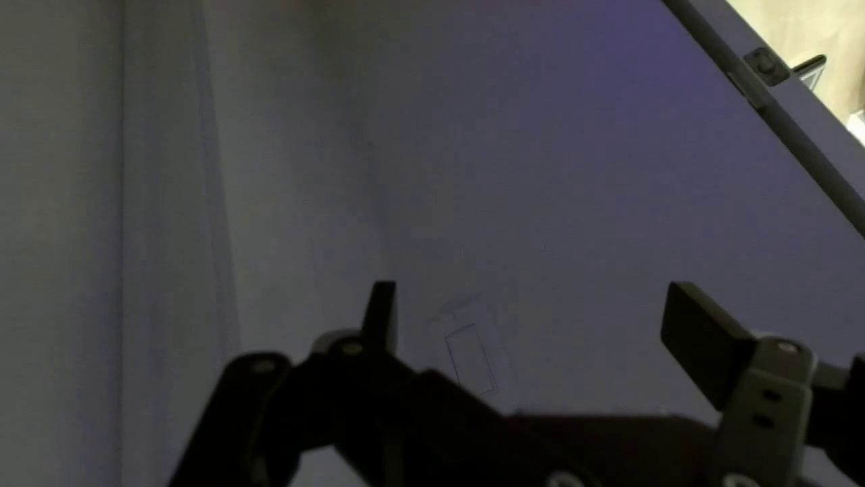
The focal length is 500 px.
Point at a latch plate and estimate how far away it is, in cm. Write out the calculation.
Pixel: (767, 67)
Endpoints: (754, 50), (781, 81)
Apparent span = sqrt((781 - 754)^2 + (81 - 50)^2) = 41 px
True span ≈ 5.1 cm
Distance = focal length * true span / apparent span = 500 * 5.1 / 41 = 62.2 cm
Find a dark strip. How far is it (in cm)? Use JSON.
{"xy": [811, 155], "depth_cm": 56.4}
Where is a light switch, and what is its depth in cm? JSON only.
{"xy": [470, 359], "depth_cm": 47.5}
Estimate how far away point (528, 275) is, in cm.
46.7
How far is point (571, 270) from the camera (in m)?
0.450
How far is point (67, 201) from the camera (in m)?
0.348
